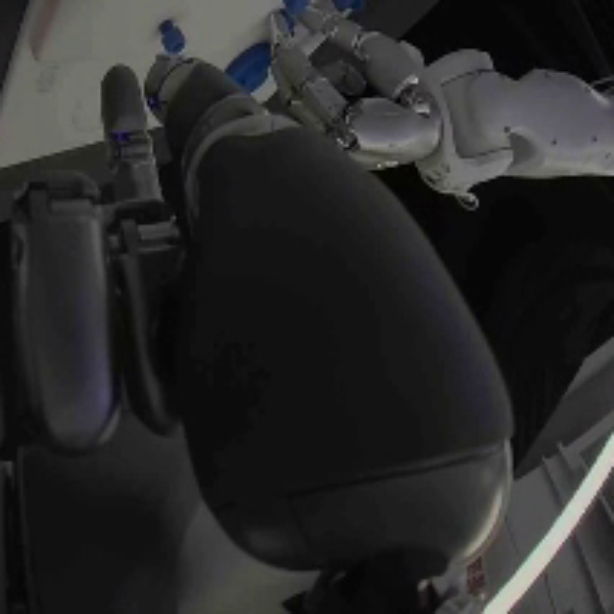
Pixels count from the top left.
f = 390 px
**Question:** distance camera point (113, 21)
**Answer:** That's 14.4 cm.

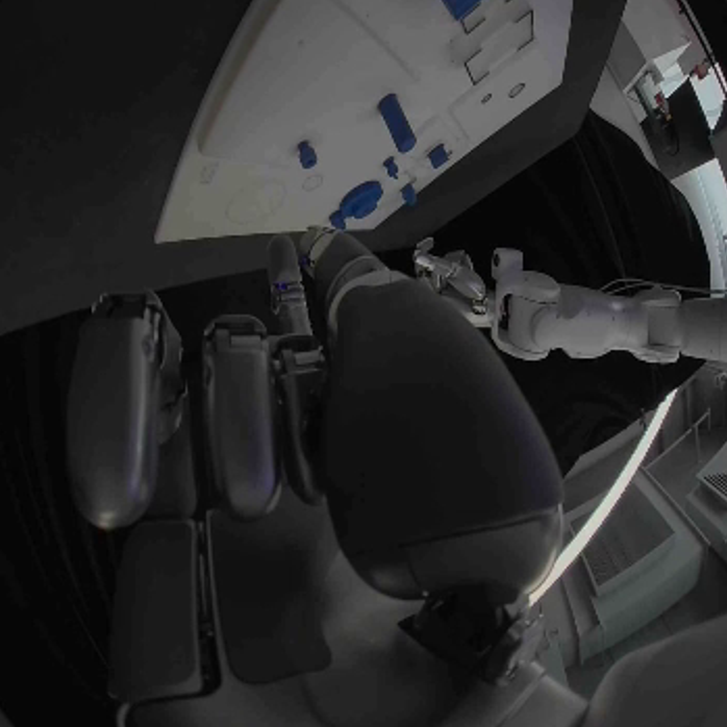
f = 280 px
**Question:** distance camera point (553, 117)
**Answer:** That's 37.1 cm.

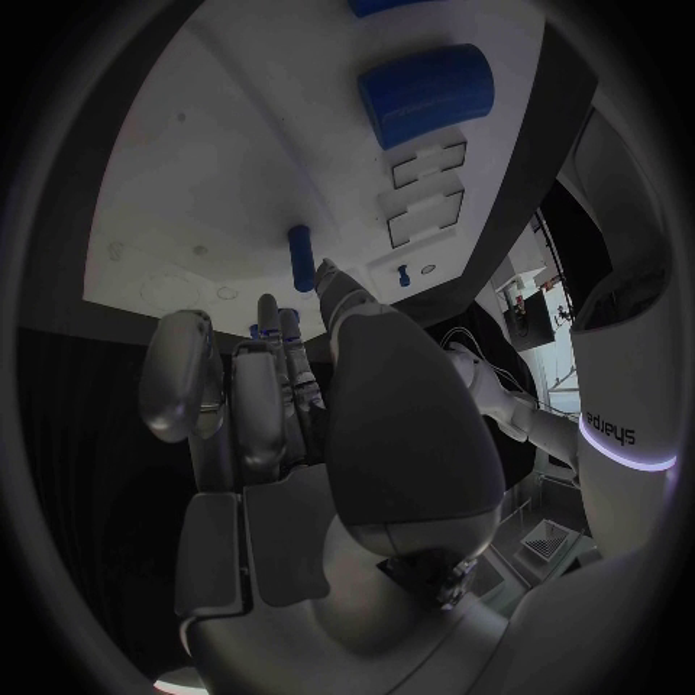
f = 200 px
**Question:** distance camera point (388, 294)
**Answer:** That's 31.7 cm.

